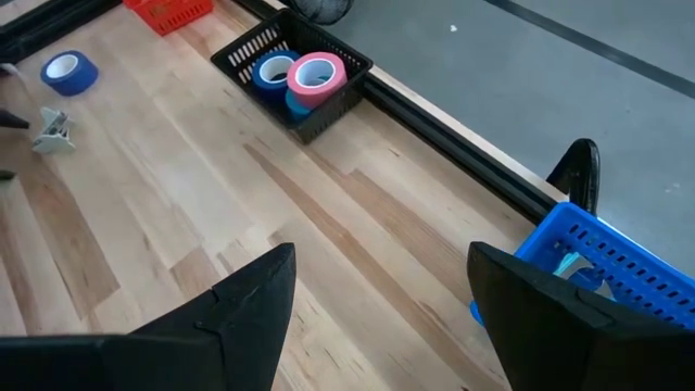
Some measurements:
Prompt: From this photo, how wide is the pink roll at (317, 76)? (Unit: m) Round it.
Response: 0.06 meters

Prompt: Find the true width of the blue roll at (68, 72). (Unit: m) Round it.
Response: 0.06 meters

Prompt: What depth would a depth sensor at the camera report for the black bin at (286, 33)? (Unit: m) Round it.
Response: 0.43 meters

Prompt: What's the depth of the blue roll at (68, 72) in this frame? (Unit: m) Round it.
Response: 0.46 meters

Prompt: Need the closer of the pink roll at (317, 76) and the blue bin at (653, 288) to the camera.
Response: the blue bin

